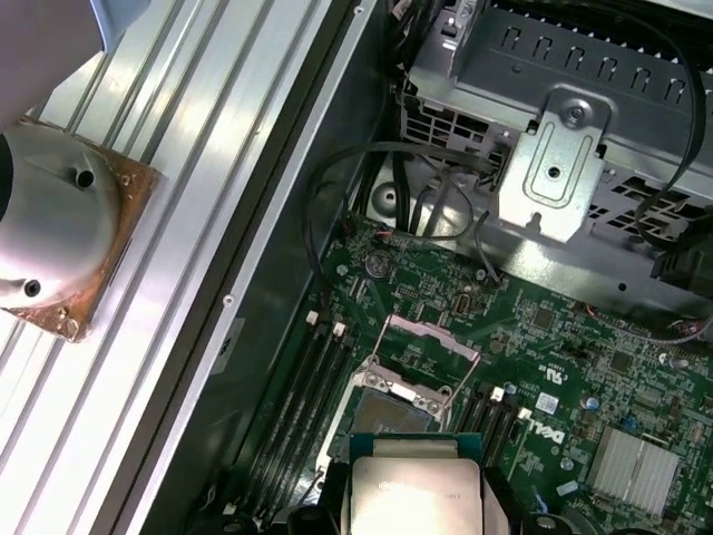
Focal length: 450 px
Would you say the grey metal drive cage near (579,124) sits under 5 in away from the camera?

No

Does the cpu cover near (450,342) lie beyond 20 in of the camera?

No

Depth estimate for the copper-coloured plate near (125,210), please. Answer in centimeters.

36.3 cm

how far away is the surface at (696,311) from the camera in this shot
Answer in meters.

0.315 m

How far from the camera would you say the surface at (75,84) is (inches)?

15.5 in

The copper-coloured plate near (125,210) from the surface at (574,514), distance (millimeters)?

396 mm

